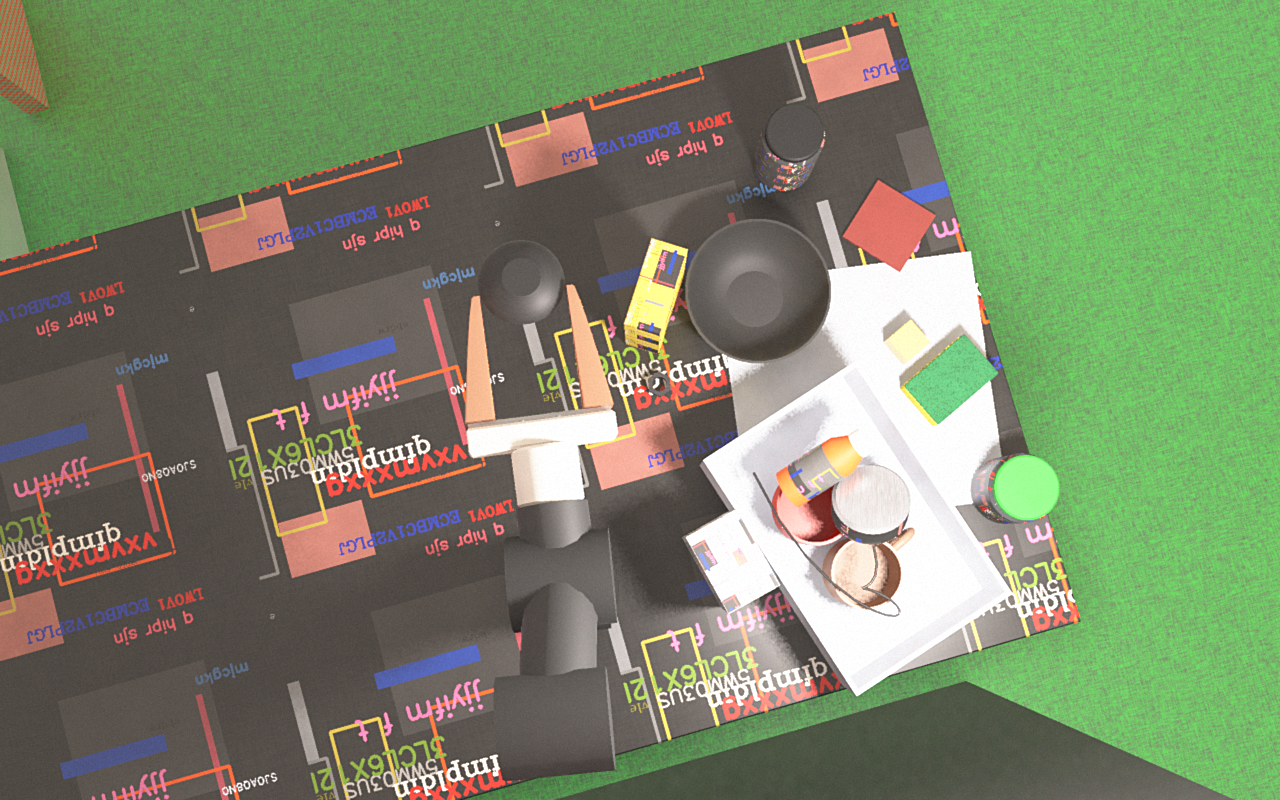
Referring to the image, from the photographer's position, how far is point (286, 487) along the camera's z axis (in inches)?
71.37

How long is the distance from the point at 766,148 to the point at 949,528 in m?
0.47

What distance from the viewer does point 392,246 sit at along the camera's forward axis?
1.84 m

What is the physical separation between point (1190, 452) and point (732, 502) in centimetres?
134.8

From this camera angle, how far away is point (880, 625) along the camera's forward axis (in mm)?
1794

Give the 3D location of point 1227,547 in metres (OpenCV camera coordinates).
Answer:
(1.019, 0.256, 2.714)

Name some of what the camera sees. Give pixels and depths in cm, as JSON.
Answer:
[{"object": "bowl", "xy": [758, 291], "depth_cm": 182.7}, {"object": "jar", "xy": [789, 147], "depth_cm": 169.8}]

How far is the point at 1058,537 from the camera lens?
2.72 m

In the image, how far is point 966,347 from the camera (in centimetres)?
178.8

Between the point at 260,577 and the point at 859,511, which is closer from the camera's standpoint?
the point at 859,511

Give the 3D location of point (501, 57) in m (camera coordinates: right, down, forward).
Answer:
(-0.247, -0.611, 2.791)

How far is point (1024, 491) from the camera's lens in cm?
169.2

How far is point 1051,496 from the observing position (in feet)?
5.55

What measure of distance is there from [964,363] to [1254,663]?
124.4 cm

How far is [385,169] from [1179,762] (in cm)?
173.1

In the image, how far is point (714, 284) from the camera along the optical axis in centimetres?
182.2

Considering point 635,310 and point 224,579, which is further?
point 224,579

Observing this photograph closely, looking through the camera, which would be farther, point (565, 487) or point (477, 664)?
point (477, 664)
